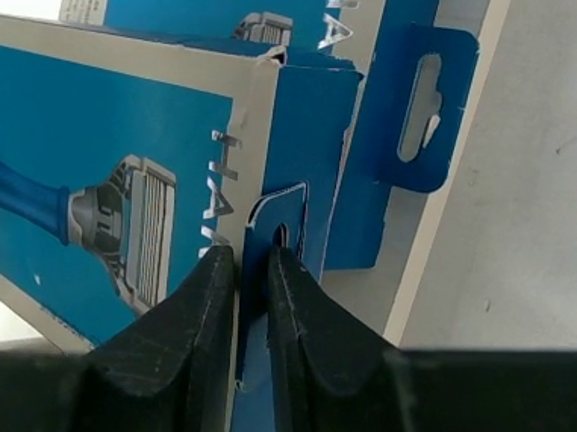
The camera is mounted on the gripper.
Depth of the spot at pixel column 147, row 214 from the viewer? I need it in m. A rough figure will do. Format: JSON

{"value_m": 0.17}

How far into the scene is the spot at pixel column 144, row 150, counting from the camera? I need it in m. A rough figure will do. Format: JSON

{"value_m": 0.16}

Work out which of the spot at pixel column 41, row 306 and the spot at pixel column 476, row 302 is closer to the camera. Format: JSON

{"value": "spot at pixel column 41, row 306"}

